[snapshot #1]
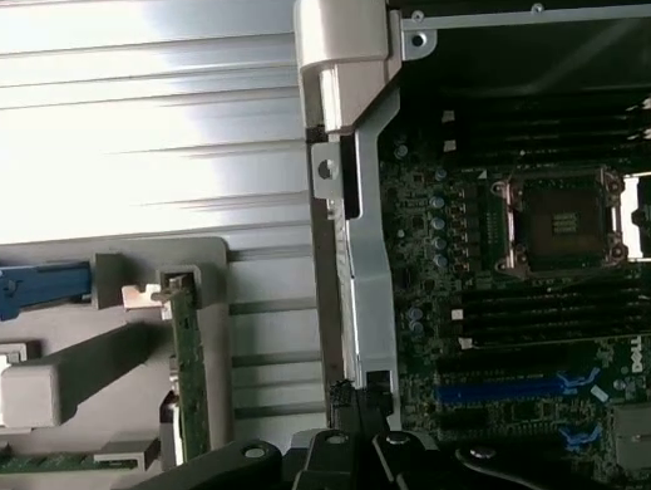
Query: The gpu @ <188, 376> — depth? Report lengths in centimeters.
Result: 30.5 cm
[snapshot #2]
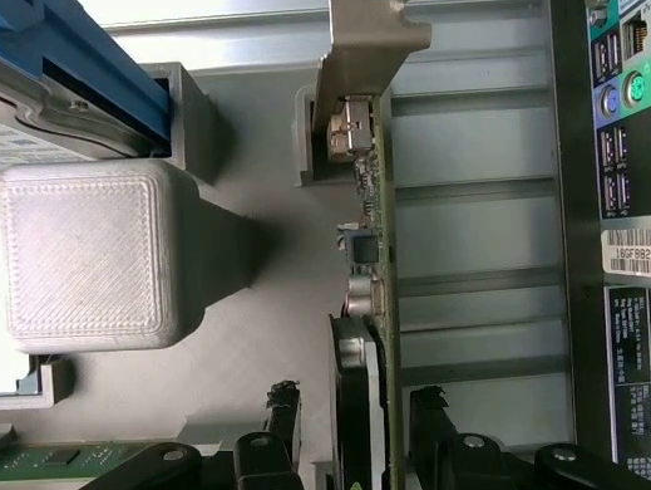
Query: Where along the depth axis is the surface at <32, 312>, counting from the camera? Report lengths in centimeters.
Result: 7.1 cm
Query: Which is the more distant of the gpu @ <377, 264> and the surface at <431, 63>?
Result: the surface at <431, 63>
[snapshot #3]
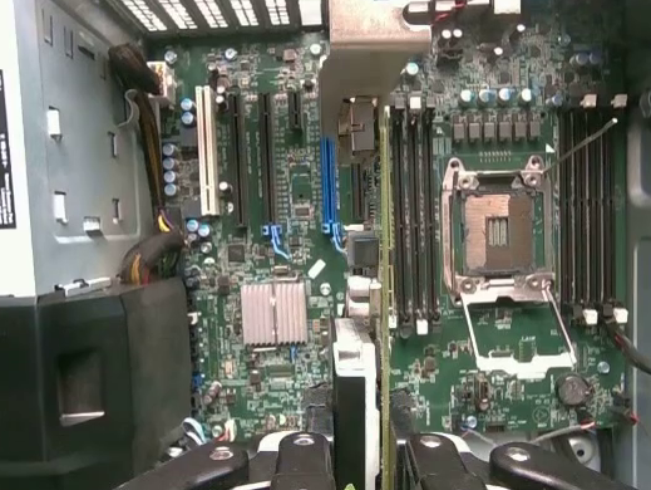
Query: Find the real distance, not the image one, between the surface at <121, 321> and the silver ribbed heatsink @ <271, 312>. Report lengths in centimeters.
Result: 12.7 cm
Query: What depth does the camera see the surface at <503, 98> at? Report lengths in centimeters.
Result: 33.3 cm
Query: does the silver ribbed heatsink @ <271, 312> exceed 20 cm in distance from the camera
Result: yes
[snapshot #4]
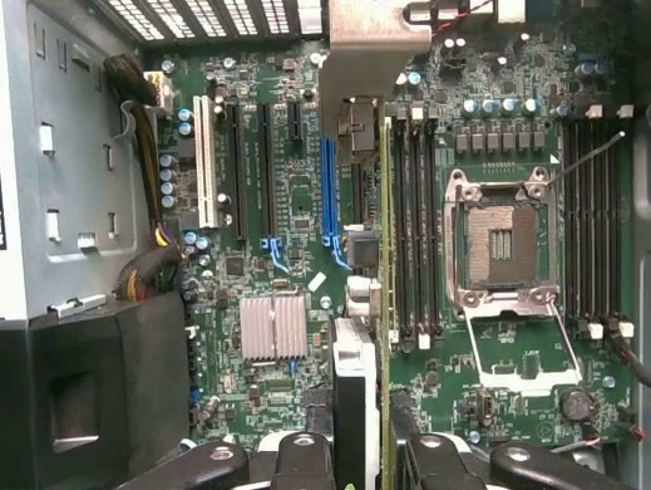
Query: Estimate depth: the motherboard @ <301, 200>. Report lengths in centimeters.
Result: 33.8 cm
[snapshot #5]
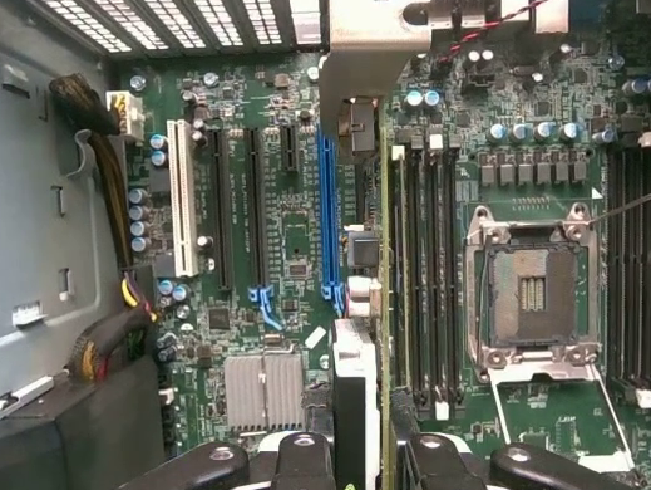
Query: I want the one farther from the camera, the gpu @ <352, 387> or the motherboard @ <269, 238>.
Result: the motherboard
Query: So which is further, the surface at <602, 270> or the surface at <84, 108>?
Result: the surface at <602, 270>
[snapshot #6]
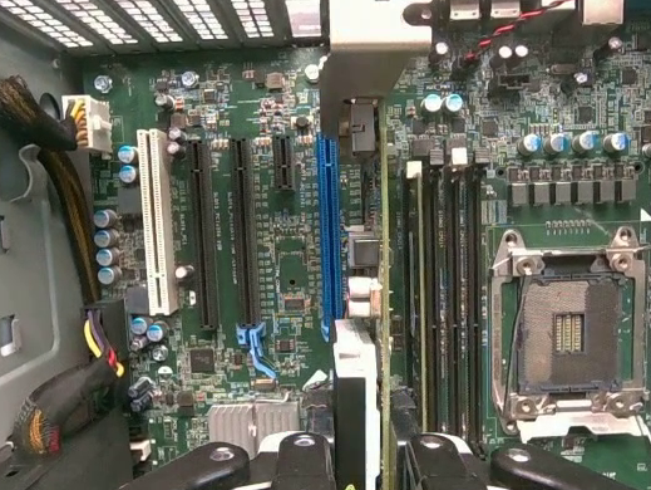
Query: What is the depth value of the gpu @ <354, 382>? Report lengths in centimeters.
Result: 12.5 cm
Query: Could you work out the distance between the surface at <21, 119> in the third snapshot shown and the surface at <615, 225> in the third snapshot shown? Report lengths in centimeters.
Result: 35.5 cm
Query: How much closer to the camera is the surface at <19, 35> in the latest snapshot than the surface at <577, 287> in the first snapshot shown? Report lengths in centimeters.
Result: 15.1 cm
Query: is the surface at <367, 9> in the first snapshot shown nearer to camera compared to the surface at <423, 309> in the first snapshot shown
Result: yes
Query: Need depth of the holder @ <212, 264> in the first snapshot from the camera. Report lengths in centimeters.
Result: 36.6 cm
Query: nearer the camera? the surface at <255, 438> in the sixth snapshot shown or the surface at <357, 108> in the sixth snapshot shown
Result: the surface at <357, 108> in the sixth snapshot shown
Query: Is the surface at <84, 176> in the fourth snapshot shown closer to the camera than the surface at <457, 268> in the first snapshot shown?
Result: yes
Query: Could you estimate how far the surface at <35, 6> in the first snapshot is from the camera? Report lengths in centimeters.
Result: 36.9 cm
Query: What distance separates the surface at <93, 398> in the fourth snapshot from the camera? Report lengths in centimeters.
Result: 21.6 cm
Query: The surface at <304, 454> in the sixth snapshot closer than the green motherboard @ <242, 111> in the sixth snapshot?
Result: yes
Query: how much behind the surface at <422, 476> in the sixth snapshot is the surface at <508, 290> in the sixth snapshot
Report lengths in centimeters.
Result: 14.9 cm
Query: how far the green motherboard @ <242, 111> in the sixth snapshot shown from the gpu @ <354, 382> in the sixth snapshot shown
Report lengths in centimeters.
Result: 15.7 cm
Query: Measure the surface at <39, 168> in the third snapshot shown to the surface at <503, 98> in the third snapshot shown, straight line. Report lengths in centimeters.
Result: 28.0 cm
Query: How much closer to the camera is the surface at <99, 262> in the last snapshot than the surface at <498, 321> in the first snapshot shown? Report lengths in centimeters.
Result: 11.6 cm
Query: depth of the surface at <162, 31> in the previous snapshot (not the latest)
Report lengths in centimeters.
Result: 24.5 cm
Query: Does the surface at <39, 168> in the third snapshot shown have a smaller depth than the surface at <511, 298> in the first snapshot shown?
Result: yes
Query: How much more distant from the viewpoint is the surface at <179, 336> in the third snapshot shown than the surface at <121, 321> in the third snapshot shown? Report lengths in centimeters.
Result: 7.7 cm
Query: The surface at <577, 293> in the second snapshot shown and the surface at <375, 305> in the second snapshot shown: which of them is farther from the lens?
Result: the surface at <577, 293> in the second snapshot shown
